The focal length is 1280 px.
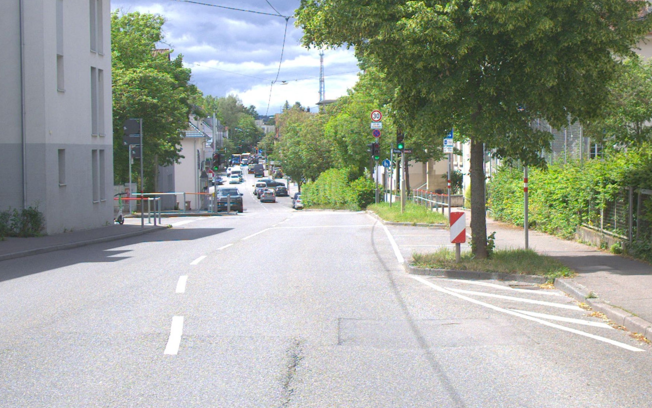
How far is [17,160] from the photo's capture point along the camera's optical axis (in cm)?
3759

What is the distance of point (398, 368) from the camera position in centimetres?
1084

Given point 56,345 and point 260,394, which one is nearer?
point 260,394

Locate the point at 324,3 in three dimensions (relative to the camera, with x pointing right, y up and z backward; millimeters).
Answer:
(-21, 3431, -22141)

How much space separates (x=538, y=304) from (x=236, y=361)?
6241 mm

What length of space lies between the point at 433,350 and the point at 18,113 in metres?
27.7

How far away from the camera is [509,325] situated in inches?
546

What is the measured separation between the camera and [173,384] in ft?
32.1

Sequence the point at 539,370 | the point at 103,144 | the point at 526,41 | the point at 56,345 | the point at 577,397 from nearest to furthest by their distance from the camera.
the point at 577,397 → the point at 539,370 → the point at 56,345 → the point at 526,41 → the point at 103,144

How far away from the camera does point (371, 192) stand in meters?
66.7

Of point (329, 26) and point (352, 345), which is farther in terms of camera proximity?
point (329, 26)

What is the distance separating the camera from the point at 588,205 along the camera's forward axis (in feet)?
92.8

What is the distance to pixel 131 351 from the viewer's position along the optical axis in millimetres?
11561

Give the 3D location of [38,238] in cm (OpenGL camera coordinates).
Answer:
(-752, -90, -3356)

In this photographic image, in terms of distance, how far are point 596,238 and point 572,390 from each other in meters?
18.0

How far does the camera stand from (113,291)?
17.4 meters

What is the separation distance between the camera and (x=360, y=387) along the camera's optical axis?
980 cm

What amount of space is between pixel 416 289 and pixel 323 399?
369 inches

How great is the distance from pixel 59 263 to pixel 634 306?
12782 millimetres

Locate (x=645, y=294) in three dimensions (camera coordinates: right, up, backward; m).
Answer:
(3.99, -1.12, -16.12)

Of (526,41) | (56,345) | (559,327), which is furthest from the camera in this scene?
(526,41)

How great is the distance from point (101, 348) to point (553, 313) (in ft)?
18.9

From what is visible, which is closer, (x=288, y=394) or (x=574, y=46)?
(x=288, y=394)
